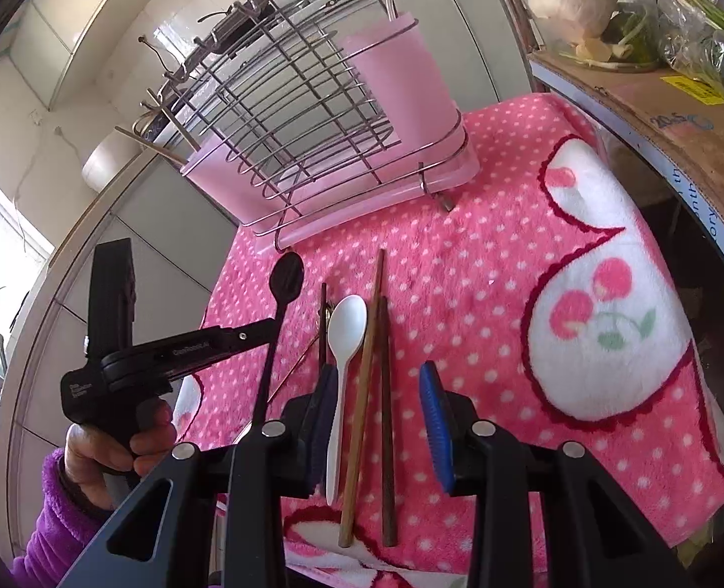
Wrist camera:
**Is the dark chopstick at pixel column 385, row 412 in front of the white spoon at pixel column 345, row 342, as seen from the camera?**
yep

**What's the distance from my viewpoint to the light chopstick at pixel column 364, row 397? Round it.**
Seen from the camera, the light chopstick at pixel column 364, row 397 lies at a depth of 20 centimeters.

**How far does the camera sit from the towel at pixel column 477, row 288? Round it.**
The camera sees the towel at pixel column 477, row 288 at a depth of 21 centimeters.

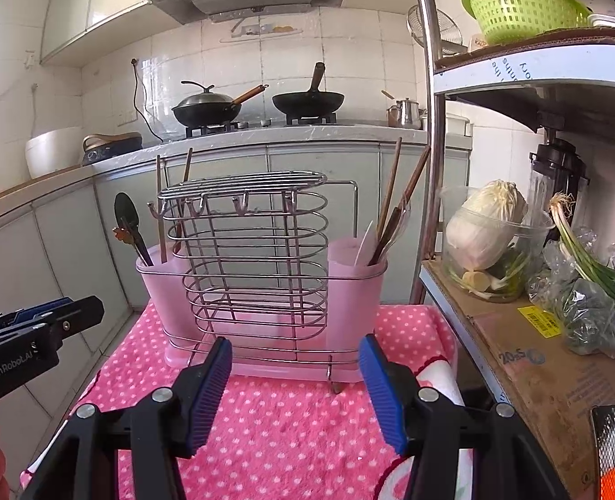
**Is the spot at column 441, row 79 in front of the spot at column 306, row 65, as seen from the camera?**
yep

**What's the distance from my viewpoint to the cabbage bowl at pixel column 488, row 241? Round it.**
Seen from the camera, the cabbage bowl at pixel column 488, row 241 lies at a depth of 38 centimeters.

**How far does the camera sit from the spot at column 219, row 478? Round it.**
The camera sees the spot at column 219, row 478 at a depth of 19 centimeters.

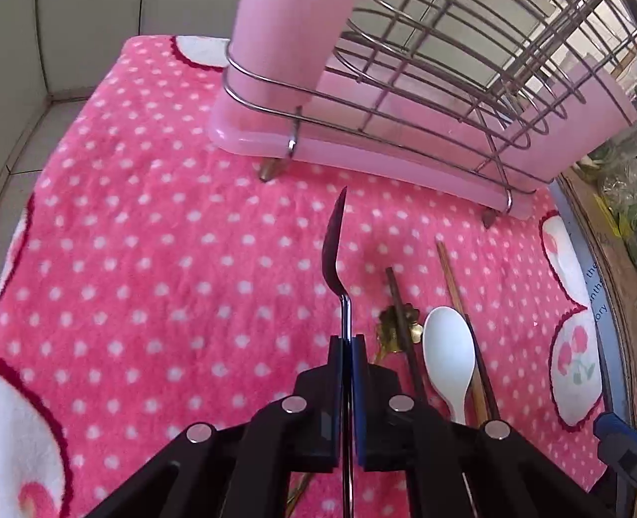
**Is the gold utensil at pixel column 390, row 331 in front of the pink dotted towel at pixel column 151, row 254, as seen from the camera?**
nope

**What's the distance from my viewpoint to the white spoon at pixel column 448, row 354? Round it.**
Seen from the camera, the white spoon at pixel column 448, row 354 lies at a depth of 16 centimeters.

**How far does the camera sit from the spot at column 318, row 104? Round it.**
The camera sees the spot at column 318, row 104 at a depth of 17 centimeters.

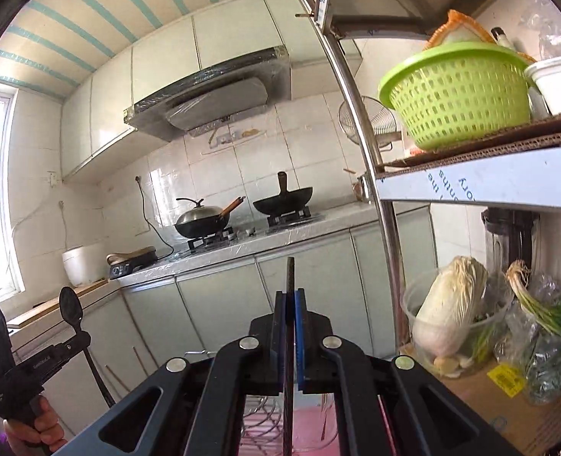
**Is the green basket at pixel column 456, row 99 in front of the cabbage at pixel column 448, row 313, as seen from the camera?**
yep

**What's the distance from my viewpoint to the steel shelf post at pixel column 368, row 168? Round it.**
Seen from the camera, the steel shelf post at pixel column 368, row 168 lies at a depth of 43 centimeters.

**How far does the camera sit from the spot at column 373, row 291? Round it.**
The camera sees the spot at column 373, row 291 at a depth of 92 centimeters.

